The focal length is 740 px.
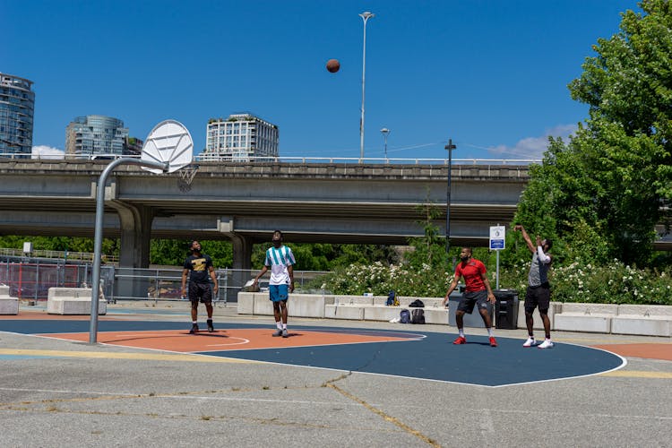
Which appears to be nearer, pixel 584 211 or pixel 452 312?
pixel 452 312

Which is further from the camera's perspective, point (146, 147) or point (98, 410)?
point (146, 147)

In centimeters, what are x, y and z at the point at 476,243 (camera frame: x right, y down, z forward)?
(1188, 163, 6281)

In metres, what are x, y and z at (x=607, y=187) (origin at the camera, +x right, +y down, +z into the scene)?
(12.05, -1.61, 32.84)

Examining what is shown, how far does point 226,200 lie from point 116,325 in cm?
3183

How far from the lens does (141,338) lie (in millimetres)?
13828

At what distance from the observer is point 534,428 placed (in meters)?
6.04

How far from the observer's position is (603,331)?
762 inches

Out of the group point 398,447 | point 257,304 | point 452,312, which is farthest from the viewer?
point 257,304

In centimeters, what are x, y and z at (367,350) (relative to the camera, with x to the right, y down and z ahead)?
(53, 210, 1228)

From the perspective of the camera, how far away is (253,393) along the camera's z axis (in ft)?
24.5

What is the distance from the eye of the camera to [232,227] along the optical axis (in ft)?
189

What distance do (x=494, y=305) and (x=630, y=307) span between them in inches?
142

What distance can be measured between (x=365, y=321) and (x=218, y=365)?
532 inches

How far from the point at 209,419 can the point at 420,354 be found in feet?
20.7

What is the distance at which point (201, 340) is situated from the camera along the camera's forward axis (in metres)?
13.6

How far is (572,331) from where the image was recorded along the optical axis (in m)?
19.8

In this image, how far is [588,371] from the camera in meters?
10.2

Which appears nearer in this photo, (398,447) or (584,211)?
(398,447)

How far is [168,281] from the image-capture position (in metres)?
39.7

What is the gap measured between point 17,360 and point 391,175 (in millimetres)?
37834

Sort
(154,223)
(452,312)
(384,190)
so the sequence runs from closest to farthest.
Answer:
(452,312)
(384,190)
(154,223)

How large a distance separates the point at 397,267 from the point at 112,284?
47.6ft
